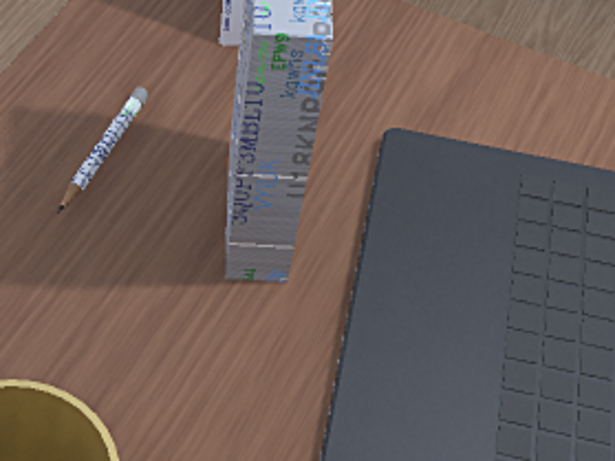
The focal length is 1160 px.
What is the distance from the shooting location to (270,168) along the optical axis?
56.0cm

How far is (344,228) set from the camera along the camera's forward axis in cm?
66.1

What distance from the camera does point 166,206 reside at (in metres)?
0.66

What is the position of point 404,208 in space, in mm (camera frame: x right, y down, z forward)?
(54, -12, 660)

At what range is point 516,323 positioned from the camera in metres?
0.62

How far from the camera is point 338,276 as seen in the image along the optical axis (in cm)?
63.9

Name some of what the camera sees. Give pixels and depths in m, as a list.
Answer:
- pencil (104, 146): 0.667 m
- box (278, 84): 0.518 m

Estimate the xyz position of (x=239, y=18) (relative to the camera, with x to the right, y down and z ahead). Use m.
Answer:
(-0.043, -0.132, 0.729)

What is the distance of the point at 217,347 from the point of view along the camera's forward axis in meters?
0.60

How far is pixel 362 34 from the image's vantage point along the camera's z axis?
2.517 feet

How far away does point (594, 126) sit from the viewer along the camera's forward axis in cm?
73.7
